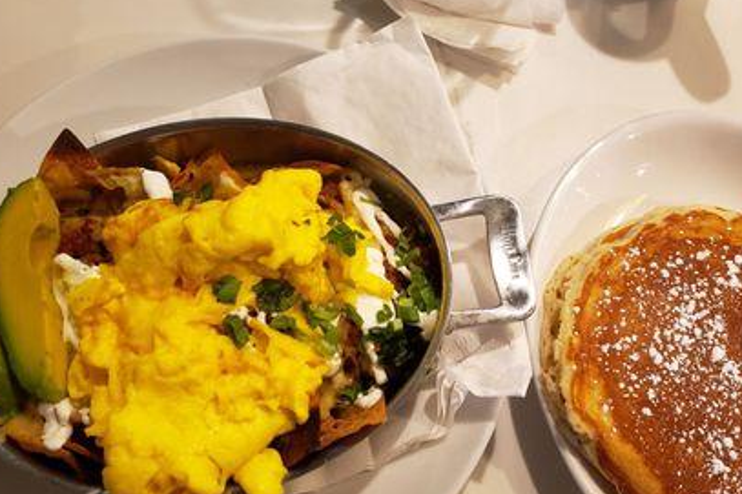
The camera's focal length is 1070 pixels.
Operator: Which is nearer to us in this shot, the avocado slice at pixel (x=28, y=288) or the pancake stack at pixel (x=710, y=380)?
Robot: The avocado slice, by the look of it.
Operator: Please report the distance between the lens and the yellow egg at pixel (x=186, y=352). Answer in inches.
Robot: 17.9 inches.
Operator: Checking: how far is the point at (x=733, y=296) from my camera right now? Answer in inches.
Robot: Roughly 21.4 inches.
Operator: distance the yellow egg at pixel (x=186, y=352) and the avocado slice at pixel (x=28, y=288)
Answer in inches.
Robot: They're about 2.8 inches apart.
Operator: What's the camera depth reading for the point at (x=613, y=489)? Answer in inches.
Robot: Roughly 20.6 inches from the viewpoint.
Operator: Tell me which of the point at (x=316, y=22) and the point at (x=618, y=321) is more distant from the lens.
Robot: The point at (x=316, y=22) lies farther out.
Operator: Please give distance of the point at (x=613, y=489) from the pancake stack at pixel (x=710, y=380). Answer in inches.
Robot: Just about 2.8 inches.
